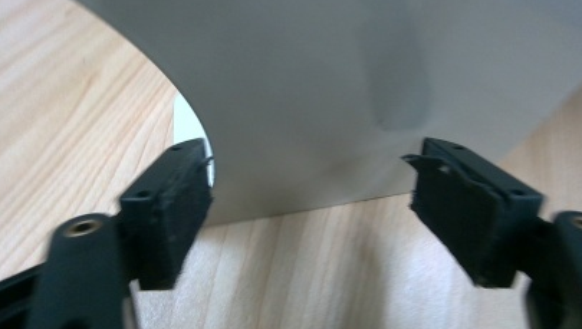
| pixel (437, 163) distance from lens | 9.0 centimeters |
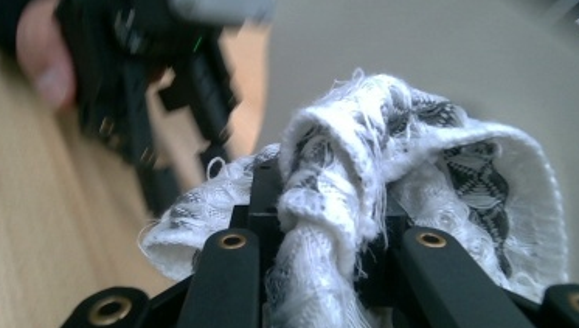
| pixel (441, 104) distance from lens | 9.3 centimeters |
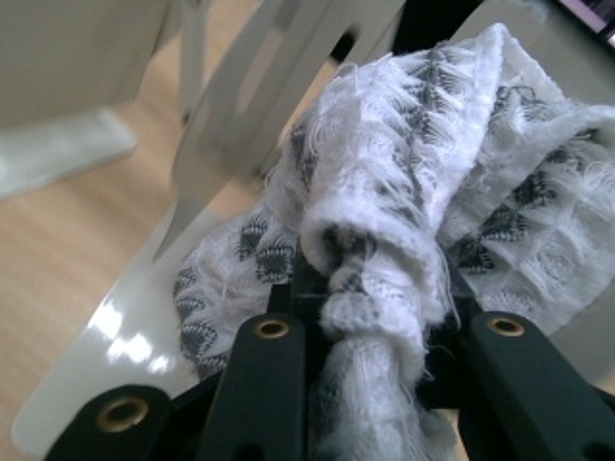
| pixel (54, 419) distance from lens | 14.6 centimeters |
